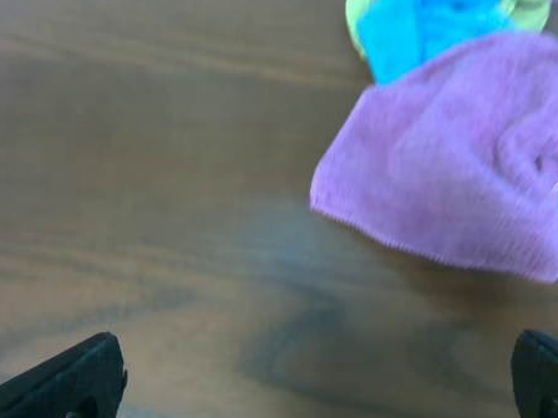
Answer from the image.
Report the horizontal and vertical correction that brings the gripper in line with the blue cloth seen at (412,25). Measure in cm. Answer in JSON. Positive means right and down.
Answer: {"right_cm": 7.5, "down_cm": -7.6}
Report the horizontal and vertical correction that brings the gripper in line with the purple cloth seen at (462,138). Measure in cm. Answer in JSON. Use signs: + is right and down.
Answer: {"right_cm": 8.8, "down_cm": -1.4}
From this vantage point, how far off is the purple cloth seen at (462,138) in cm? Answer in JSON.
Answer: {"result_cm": 23.8}
